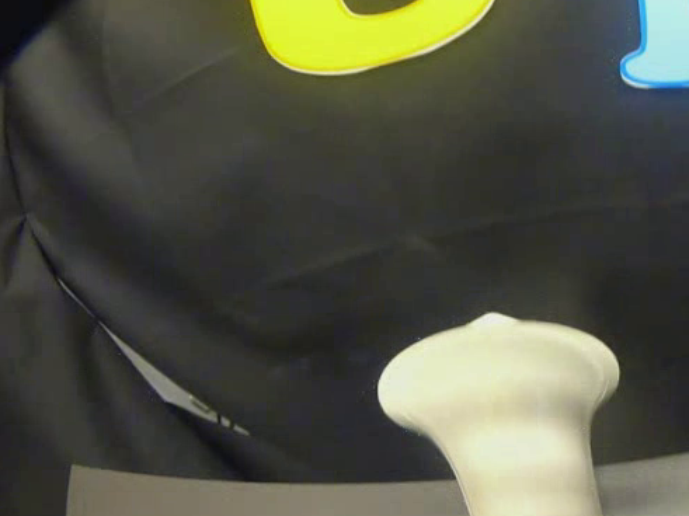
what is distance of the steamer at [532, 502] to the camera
About 102 mm
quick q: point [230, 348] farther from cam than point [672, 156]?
Yes
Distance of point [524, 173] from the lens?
About 508 mm
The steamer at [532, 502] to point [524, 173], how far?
About 476 mm
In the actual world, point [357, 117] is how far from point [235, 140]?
About 152 mm
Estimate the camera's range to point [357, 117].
About 509 mm
